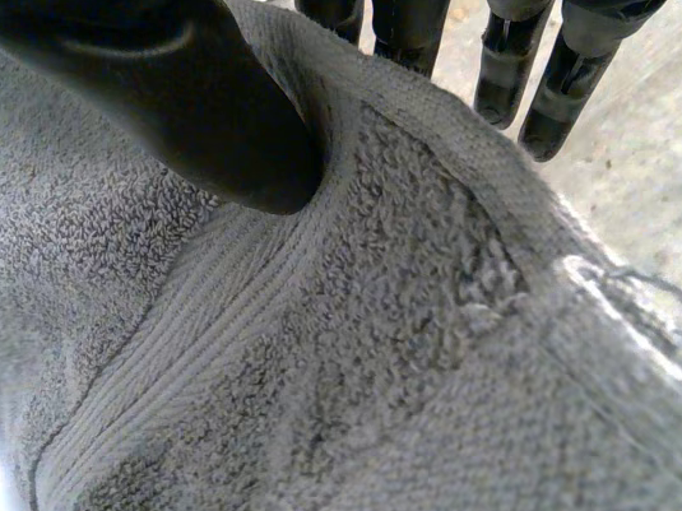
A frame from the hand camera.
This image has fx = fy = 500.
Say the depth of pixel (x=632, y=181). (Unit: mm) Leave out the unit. 594
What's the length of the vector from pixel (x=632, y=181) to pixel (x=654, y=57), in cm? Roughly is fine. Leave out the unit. 16
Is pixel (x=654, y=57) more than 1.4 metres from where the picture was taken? no
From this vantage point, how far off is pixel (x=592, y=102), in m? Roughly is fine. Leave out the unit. 0.64
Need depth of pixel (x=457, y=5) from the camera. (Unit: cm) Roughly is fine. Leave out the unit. 76
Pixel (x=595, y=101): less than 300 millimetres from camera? no
